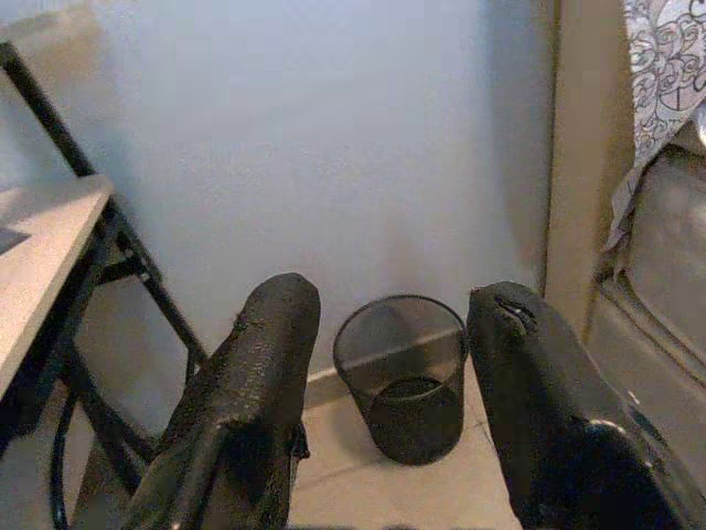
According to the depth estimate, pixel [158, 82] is 58.5 cm from the camera.
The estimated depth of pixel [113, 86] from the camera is 57.1 cm.
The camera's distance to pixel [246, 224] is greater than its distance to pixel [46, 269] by 30.7 cm.
